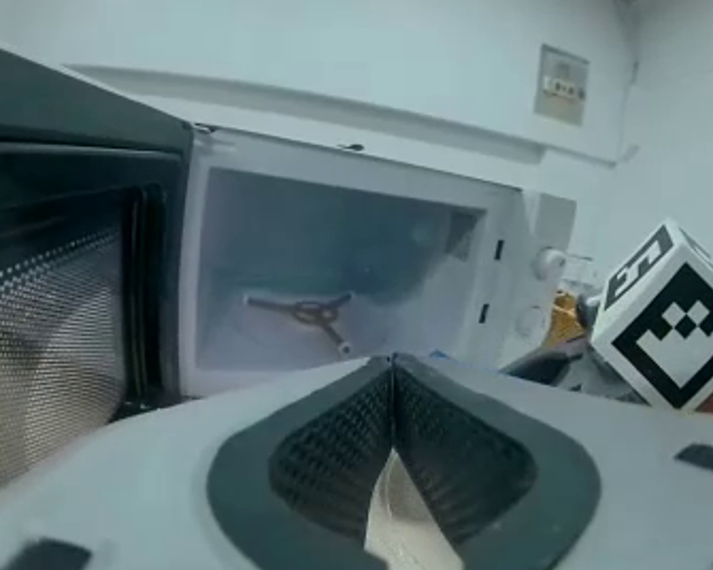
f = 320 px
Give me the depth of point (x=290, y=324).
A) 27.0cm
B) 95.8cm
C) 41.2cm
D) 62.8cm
C
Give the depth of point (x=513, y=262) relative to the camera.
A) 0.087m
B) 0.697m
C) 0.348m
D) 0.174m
C
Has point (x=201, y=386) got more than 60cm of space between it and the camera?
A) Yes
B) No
B
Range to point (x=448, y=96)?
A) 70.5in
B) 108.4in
A
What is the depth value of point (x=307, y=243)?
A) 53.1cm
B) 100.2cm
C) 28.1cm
A
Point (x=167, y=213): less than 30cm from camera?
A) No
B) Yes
B
